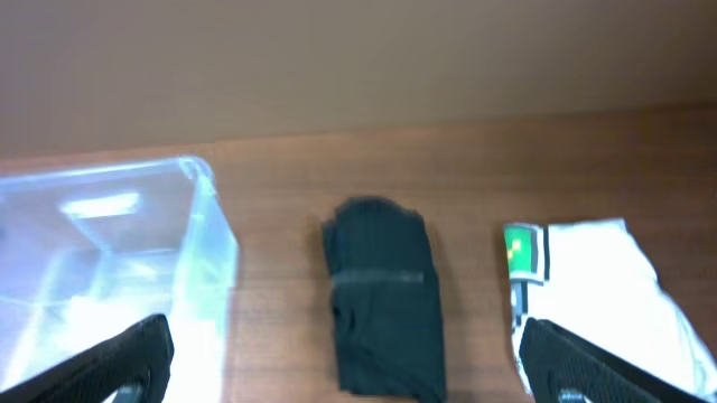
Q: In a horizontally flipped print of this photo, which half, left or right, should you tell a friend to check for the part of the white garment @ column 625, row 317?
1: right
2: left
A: 2
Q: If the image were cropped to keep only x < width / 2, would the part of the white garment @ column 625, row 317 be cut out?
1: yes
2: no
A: 1
